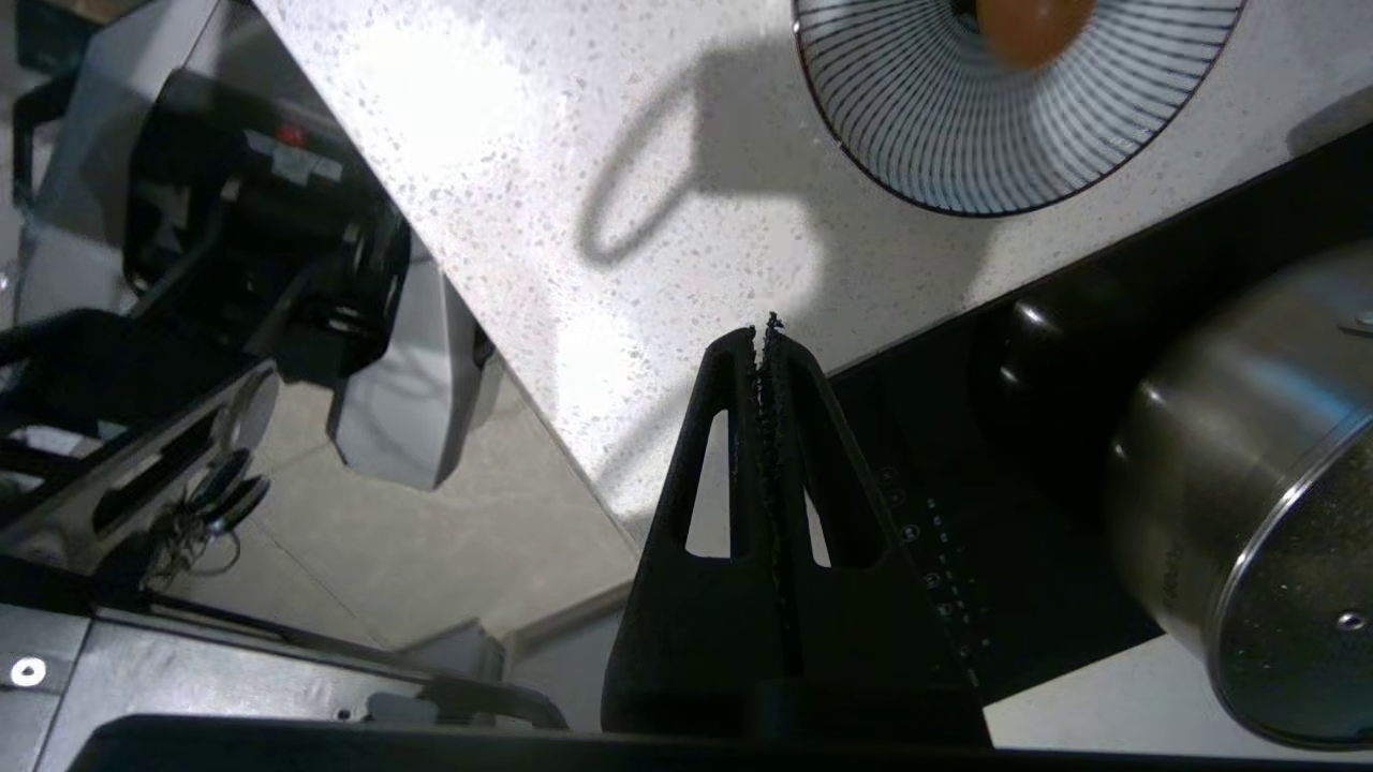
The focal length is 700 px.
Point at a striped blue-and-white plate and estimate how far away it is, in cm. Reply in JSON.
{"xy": [966, 129], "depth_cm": 29.7}
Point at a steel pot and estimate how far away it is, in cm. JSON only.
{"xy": [1256, 484], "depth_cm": 27.5}
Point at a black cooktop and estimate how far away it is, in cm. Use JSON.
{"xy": [966, 353], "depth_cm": 35.8}
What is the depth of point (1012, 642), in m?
0.466
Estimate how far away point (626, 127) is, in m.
0.291
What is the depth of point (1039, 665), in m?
0.482
